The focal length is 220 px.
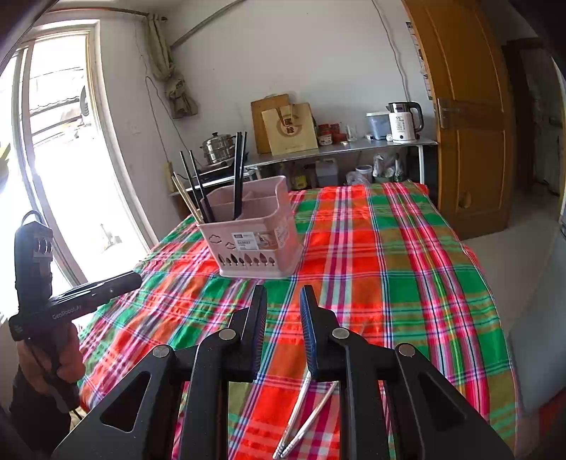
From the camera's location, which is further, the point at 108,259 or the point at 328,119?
the point at 108,259

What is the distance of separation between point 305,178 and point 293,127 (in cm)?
41.9

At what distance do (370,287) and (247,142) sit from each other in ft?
5.39

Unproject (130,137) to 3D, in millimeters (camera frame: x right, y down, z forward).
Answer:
(-1042, -695, 1122)

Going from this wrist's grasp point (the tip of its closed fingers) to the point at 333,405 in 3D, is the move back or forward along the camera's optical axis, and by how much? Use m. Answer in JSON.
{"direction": "forward", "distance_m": 0.030}

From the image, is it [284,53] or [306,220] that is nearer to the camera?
[306,220]

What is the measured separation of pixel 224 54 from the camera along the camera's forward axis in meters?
1.26

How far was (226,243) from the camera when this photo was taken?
34.9 centimetres

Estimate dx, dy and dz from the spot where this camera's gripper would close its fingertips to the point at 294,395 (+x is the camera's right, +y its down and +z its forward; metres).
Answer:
(0.012, 0.124, 0.050)

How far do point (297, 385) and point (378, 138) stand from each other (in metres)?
1.44

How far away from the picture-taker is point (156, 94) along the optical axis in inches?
49.16

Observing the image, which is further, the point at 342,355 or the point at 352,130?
the point at 352,130

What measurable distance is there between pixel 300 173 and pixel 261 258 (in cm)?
133.7

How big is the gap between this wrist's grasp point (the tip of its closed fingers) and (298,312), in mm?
161

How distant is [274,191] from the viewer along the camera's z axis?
372mm

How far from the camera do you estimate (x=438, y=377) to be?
0.05 metres

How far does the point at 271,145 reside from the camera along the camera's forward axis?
1.35 m

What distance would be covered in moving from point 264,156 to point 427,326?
4.874 feet

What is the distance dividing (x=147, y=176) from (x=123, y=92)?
0.70 m

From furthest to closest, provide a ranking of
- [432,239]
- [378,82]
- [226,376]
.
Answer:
[378,82]
[432,239]
[226,376]

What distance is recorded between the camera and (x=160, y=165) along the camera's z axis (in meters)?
1.39

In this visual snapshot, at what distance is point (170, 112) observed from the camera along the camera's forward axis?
1.42m

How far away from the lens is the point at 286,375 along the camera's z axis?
0.20m

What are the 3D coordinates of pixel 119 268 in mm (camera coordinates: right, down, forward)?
(-2108, 405, 2246)

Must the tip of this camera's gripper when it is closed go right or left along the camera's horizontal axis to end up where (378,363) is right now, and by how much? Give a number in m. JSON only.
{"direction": "right", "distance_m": 0.034}

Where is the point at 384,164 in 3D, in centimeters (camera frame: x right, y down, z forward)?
(71.6, -50.9, 133.5)

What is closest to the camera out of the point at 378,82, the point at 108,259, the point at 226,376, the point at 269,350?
the point at 226,376
